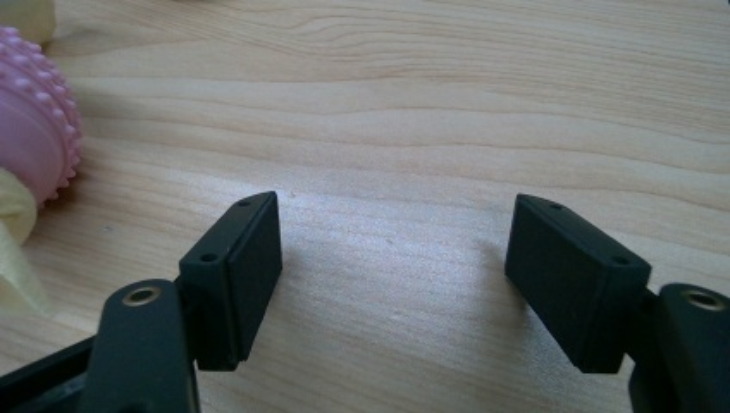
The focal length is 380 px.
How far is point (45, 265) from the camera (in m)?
0.103
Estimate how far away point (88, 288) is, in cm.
10.0
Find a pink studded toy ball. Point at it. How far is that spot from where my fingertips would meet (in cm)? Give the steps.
Where the fingertips would meet: at (394, 228), depth ≈ 11.2 cm
Pink studded toy ball: at (38, 114), depth ≈ 9.0 cm
Ahead = object depth − fingertip depth = 9.0 − 11.2 = -2.2 cm
Right of the fingertips ≈ -8.8 cm
Down from the fingertips ≈ -2.9 cm
Straight-line distance = √(ahead² + right² + down²) = √((-2.2)² + (-8.8)² + (-2.9)²) = 9.5 cm
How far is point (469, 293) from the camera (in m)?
0.099
